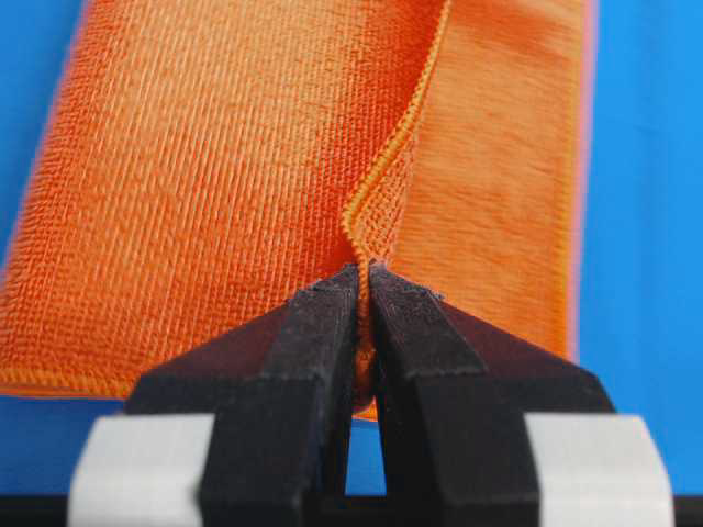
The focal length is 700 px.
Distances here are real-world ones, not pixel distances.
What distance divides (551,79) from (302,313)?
15.9cm

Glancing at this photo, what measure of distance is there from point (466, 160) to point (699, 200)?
0.087 meters

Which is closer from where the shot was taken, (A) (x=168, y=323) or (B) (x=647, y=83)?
(A) (x=168, y=323)

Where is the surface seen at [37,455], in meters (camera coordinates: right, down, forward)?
(-0.082, 0.053, 0.189)

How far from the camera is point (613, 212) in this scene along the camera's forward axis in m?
0.233

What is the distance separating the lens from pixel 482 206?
8.43 inches

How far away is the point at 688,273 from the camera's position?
9.05 inches

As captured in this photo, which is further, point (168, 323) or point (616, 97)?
point (616, 97)

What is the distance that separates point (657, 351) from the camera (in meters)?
0.221

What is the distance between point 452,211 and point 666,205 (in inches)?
3.17

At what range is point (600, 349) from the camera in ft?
0.716

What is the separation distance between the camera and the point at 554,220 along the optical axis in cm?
21.8

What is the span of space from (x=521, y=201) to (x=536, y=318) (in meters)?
0.037

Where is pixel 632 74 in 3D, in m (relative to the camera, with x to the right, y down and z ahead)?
(0.105, -0.067, 0.250)

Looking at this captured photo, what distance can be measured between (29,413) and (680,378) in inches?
7.67

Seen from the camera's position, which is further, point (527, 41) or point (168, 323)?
point (527, 41)

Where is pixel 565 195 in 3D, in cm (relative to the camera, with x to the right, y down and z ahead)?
(7.2, -2.0, 22.2)

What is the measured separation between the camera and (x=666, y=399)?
217 mm

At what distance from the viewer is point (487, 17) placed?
23.4 centimetres

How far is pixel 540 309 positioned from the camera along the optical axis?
0.209 meters

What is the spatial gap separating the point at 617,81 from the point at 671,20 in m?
0.038
